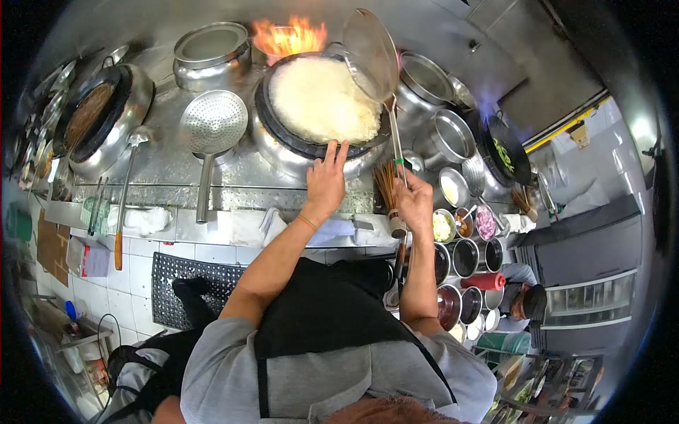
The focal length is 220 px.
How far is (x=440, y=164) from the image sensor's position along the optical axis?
2.636 ft

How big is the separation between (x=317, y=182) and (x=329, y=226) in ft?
0.551

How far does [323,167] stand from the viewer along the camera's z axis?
486mm

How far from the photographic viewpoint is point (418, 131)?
3.315ft

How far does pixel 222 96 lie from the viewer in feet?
1.938

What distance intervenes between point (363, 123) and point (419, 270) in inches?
17.60

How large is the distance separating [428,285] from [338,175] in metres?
0.308

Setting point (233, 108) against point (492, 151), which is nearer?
point (233, 108)

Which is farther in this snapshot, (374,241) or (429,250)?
(374,241)

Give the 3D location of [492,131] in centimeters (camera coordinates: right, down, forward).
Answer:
(88.8, -41.3, 95.4)

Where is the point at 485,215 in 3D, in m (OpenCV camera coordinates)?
(0.585, 0.045, 0.708)

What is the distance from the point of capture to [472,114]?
1.022 metres

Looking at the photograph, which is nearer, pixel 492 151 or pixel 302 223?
pixel 302 223

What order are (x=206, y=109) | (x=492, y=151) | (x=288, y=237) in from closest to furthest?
(x=288, y=237), (x=206, y=109), (x=492, y=151)

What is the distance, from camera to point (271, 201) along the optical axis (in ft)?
2.171

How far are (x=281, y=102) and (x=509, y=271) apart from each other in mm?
1451

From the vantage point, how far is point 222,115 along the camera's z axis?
62.2cm

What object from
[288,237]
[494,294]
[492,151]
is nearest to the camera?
[288,237]

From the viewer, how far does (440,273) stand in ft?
2.340

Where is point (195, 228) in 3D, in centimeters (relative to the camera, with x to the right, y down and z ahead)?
(-39.9, 6.8, 52.5)

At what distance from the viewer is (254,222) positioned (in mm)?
565

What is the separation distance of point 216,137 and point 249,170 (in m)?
0.173

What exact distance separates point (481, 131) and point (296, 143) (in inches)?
36.59
